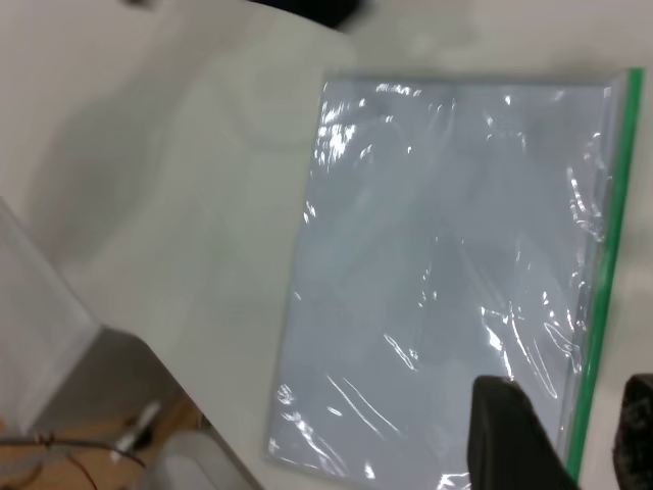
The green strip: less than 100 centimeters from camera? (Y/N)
Y

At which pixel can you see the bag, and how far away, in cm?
column 438, row 255, 47 centimeters

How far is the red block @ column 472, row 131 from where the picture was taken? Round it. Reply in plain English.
I can't see the red block here.

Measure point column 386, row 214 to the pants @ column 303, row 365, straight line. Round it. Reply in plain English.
I can't tell, because I don't see any pants.

